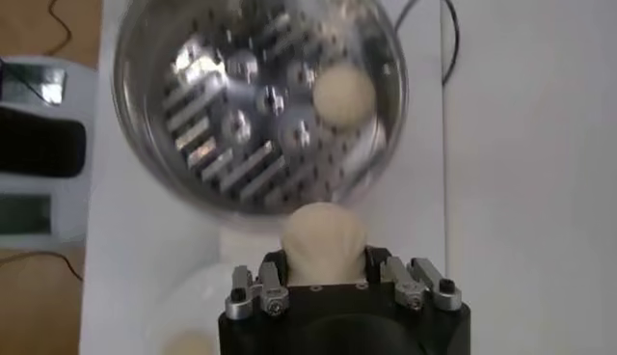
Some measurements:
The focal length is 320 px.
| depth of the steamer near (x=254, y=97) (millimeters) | 382 |
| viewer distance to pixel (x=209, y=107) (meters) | 0.375 |
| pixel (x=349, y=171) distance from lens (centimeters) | 40.4 |
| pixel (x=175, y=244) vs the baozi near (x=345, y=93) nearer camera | baozi near (x=345, y=93) |
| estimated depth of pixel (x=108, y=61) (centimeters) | 49.9 |
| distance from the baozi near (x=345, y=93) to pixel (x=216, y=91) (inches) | 6.0 |
